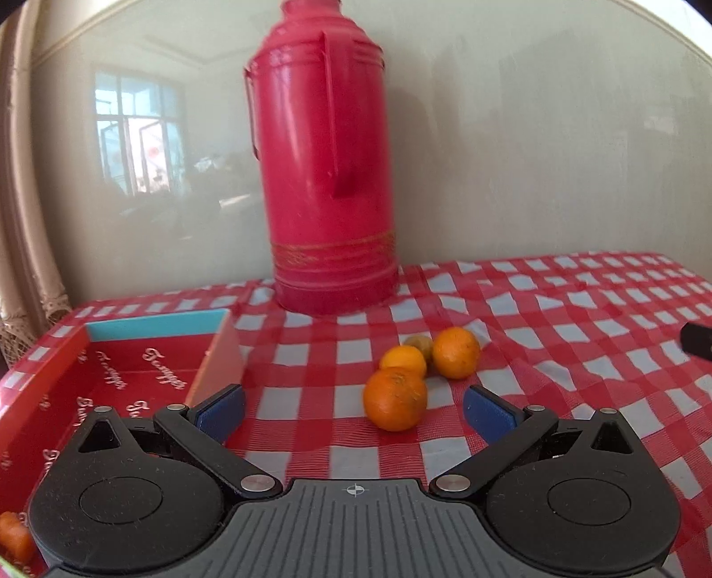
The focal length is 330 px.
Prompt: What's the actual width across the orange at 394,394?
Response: about 0.041m

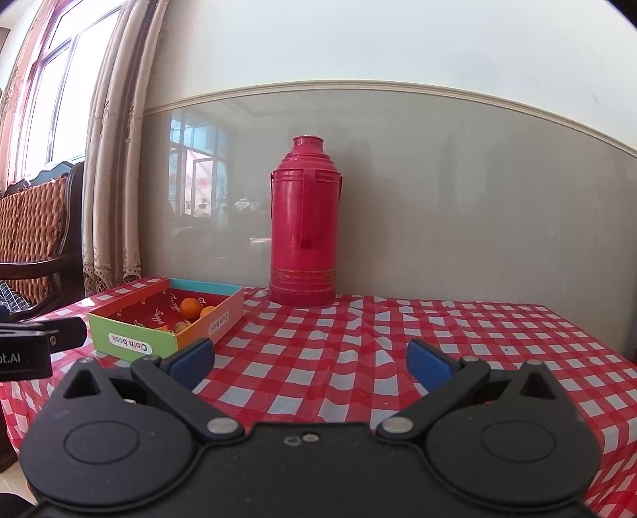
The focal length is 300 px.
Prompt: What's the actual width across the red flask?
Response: about 0.139m

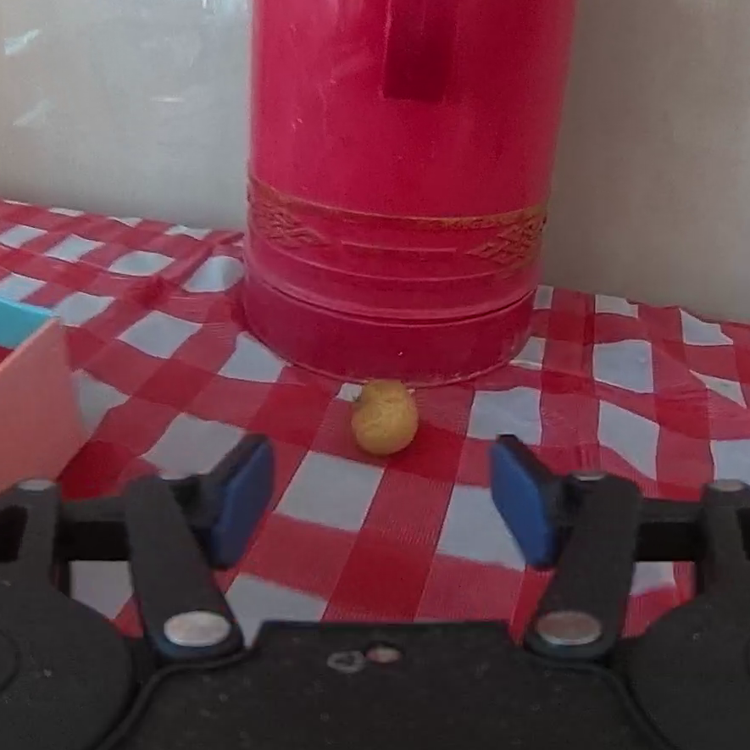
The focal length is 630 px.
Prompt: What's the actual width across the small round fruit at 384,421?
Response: about 0.025m

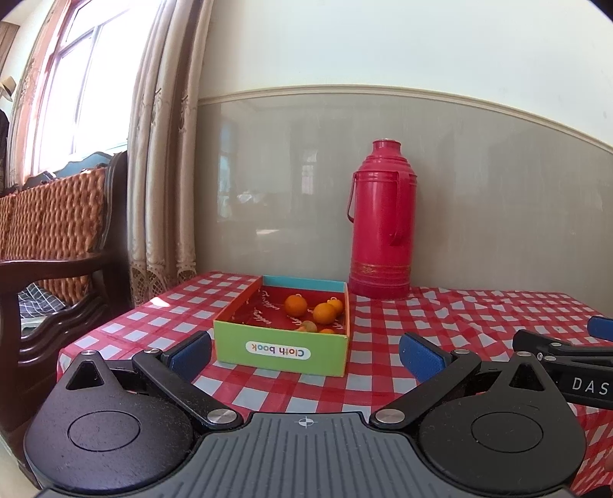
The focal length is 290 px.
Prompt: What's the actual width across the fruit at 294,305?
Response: about 0.041m

